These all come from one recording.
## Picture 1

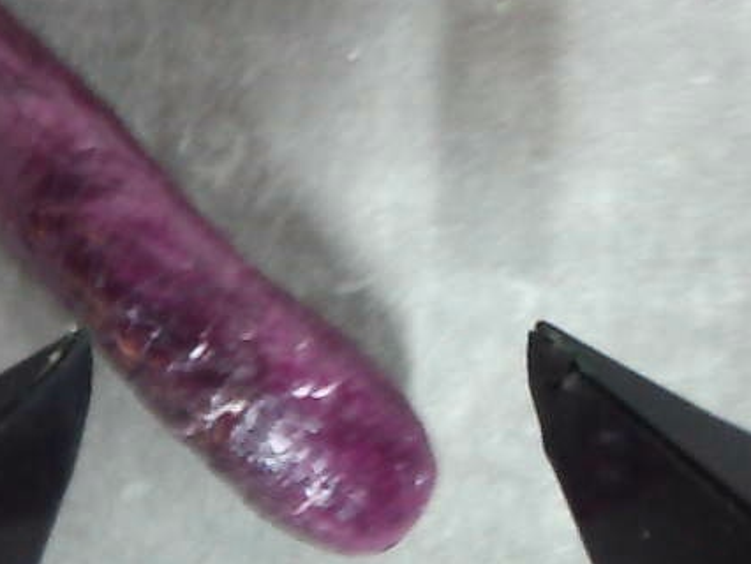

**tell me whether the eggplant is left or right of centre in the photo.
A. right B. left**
B

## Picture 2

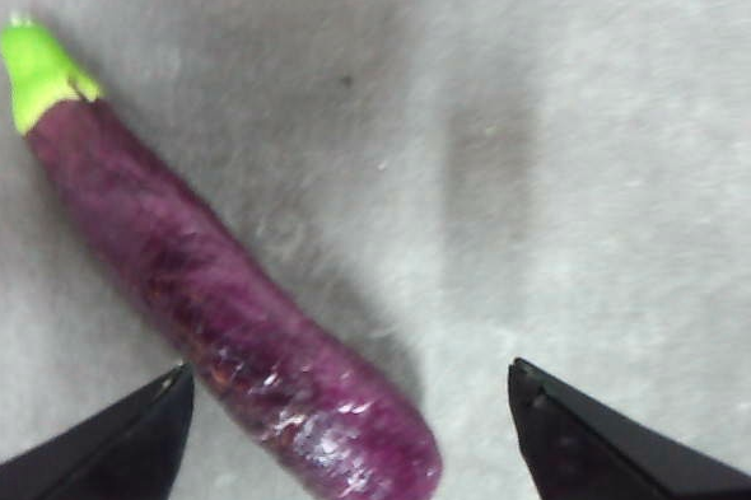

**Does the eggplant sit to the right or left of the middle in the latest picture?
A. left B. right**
A

